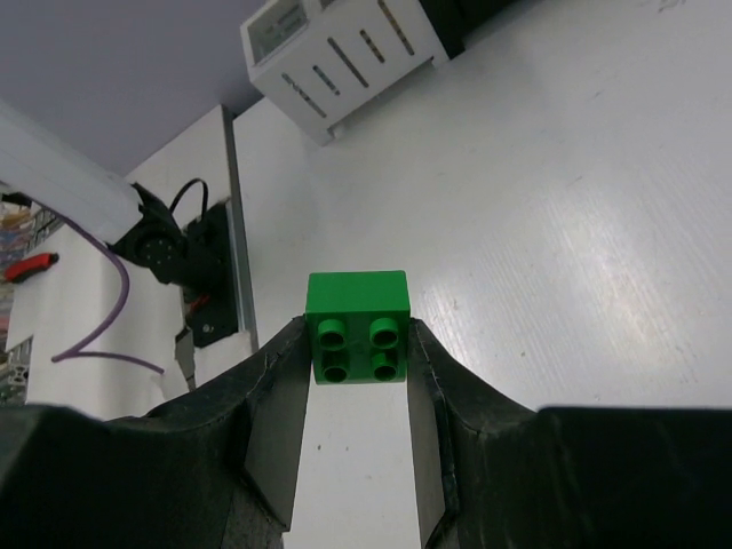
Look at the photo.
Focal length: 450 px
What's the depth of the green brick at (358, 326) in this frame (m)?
About 0.138 meters.
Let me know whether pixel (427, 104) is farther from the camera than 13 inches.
Yep.
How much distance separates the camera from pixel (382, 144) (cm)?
About 53.0 centimeters.
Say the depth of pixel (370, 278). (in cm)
About 14.6 centimeters.
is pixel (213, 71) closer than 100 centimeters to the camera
Yep.
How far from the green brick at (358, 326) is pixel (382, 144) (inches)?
About 16.8 inches.
